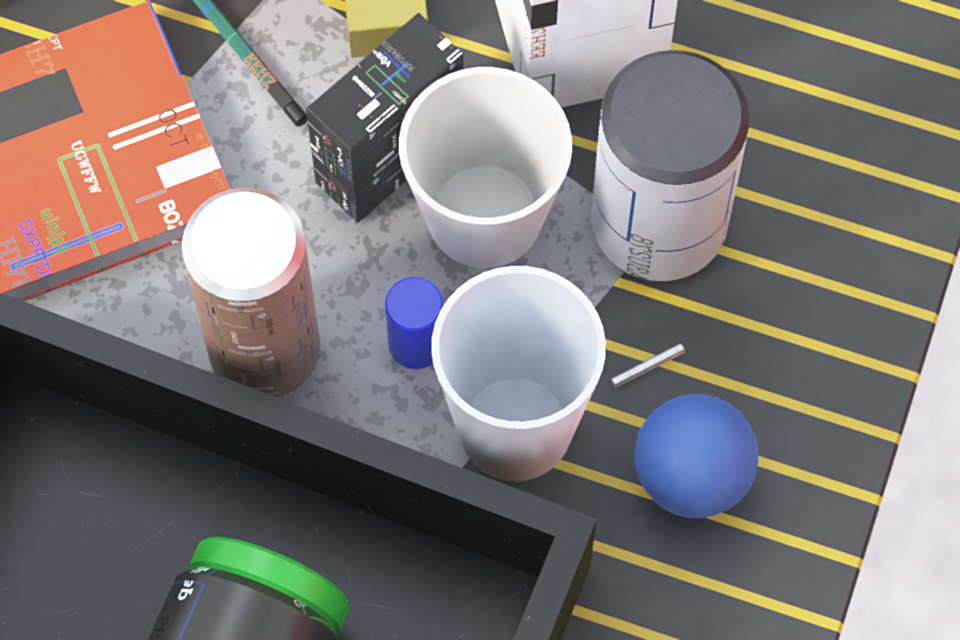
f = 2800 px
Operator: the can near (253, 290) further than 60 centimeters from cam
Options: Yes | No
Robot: Yes
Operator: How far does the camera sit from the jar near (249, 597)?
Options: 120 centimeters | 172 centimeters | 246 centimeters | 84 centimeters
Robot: 120 centimeters
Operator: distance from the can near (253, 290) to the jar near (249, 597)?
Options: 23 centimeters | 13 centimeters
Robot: 13 centimeters
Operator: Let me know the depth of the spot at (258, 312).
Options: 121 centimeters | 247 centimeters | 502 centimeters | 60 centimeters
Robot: 121 centimeters
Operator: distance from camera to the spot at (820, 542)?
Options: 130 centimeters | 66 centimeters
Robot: 130 centimeters
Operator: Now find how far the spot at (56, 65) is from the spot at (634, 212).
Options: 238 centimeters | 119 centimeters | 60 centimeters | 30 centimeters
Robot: 30 centimeters
